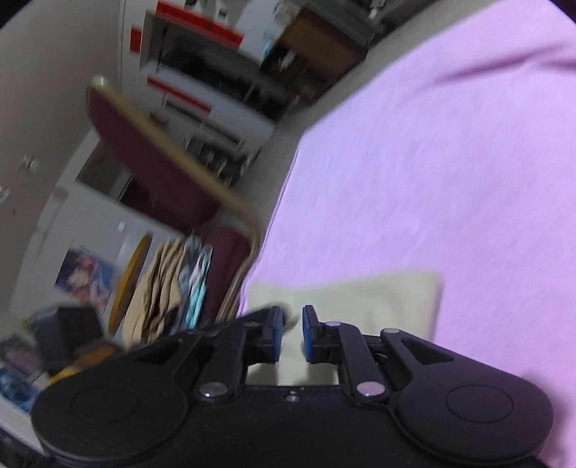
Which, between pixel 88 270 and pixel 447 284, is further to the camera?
pixel 88 270

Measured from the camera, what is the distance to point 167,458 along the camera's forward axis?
33 millimetres

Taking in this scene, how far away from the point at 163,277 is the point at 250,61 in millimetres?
2944

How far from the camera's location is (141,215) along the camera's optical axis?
345.4 centimetres

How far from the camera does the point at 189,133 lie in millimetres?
3732

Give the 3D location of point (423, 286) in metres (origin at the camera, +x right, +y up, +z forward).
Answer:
(0.069, -0.019, 0.129)

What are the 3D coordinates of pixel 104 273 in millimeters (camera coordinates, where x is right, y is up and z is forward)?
(-2721, -345, 3159)

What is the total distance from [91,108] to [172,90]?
3.403 meters

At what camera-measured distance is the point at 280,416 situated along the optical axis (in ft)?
0.159

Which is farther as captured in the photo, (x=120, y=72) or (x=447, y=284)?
(x=120, y=72)

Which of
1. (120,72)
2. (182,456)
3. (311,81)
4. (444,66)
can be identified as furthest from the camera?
(120,72)

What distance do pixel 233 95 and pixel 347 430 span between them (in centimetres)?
426.3

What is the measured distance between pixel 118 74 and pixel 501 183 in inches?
180.35

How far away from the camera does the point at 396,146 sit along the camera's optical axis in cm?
20.7

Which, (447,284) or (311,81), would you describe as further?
(311,81)

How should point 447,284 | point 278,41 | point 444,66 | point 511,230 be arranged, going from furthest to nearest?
point 278,41
point 444,66
point 447,284
point 511,230

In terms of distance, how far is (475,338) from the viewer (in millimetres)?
91

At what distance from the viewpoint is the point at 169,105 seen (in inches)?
127.15

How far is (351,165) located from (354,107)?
0.128 meters

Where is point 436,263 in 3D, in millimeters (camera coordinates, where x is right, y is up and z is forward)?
(77, -7, 130)

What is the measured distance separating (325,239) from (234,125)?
11.795 feet

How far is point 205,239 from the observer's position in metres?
0.546

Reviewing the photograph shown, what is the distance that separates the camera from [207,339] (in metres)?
0.084
